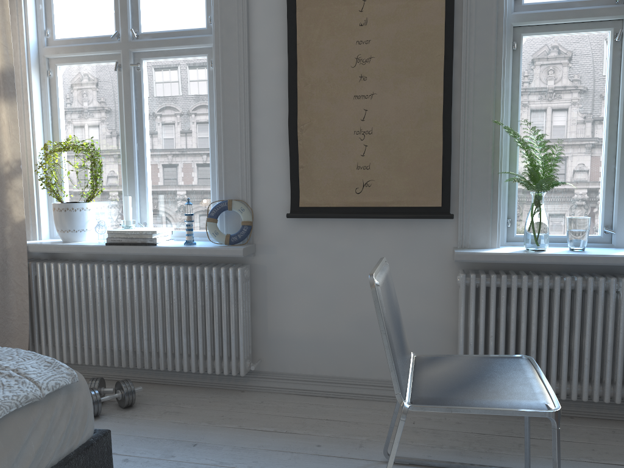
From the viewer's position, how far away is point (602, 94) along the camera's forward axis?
2425 millimetres

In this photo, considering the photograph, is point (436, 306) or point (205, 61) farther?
point (205, 61)

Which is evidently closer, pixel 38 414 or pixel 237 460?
pixel 38 414

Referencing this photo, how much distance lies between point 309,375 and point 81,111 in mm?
1903

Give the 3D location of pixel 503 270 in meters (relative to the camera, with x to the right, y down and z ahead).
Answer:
(0.88, 0.12, 2.48)

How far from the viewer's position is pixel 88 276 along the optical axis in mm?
2795

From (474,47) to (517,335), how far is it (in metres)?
1.31

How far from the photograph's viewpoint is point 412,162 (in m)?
2.48

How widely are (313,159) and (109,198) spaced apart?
1229 millimetres

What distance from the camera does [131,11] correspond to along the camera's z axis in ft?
9.33

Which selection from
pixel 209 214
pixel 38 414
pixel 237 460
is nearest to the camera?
pixel 38 414

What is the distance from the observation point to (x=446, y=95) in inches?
95.1

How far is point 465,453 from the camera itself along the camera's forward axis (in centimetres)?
211

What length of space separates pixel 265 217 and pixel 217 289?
16.9 inches

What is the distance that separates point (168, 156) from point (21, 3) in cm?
110

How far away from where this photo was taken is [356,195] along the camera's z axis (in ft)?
8.40

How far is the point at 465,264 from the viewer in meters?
2.52

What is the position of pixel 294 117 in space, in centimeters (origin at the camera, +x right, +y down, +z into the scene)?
(-9, -60, 257)

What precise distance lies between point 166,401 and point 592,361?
77.8 inches

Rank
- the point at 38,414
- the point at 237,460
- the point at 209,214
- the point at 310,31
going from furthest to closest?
the point at 209,214
the point at 310,31
the point at 237,460
the point at 38,414

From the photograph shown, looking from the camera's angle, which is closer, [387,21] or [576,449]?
[576,449]

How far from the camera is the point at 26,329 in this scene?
2851mm

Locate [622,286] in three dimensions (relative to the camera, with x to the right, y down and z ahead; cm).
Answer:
(129, 18, 225)
